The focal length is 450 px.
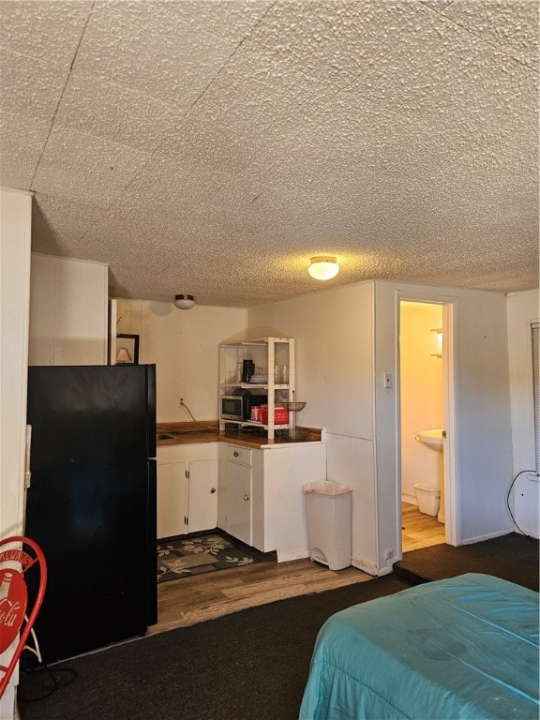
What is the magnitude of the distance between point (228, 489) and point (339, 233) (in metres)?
2.79

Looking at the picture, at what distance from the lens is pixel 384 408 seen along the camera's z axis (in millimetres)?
3555

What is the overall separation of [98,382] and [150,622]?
1.50 meters

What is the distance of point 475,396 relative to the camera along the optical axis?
4.12m

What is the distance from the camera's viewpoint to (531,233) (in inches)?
98.7

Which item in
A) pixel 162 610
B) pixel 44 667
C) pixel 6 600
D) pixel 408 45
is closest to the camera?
pixel 408 45

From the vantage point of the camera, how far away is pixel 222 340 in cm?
527

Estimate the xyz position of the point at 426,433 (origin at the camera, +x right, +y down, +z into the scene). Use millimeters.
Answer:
(1701, 802, 4891)

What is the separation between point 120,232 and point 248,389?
114 inches

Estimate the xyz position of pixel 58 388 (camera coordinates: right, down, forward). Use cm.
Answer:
(-113, 15, 239)

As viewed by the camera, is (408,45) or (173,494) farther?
(173,494)

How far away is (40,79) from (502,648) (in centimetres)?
224

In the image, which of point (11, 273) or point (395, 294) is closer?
point (11, 273)

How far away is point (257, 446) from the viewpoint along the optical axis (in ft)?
12.7

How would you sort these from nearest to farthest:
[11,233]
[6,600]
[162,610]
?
[6,600]
[11,233]
[162,610]

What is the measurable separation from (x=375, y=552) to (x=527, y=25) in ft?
10.9

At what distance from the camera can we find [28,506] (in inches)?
90.3

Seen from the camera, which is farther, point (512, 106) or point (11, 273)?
point (11, 273)

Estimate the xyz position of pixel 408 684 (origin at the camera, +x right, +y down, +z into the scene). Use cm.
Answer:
(43, 100, 139)

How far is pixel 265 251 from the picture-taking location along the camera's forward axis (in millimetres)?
2852

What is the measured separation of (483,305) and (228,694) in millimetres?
3695

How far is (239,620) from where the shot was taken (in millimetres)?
2844

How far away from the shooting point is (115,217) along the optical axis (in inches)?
89.6
